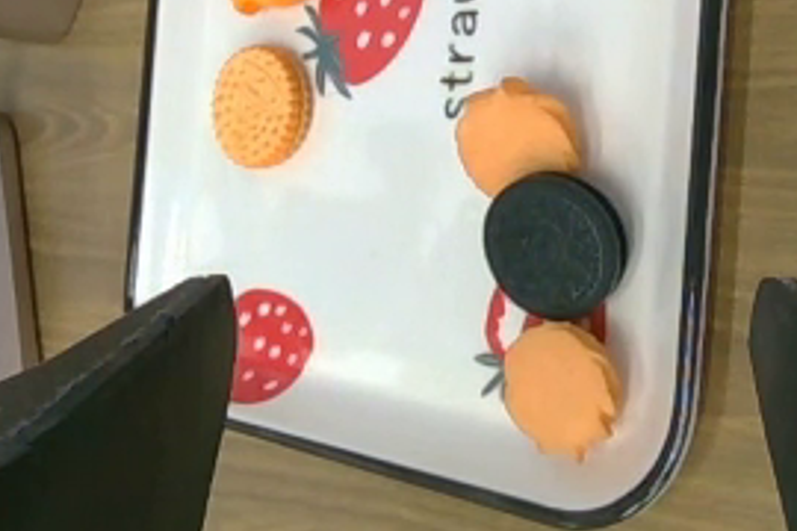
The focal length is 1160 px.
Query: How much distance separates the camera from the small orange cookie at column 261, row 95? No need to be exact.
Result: 446 millimetres.
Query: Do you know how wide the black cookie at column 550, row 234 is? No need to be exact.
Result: 44 millimetres.
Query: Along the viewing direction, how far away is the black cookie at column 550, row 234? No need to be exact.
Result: 350 millimetres.
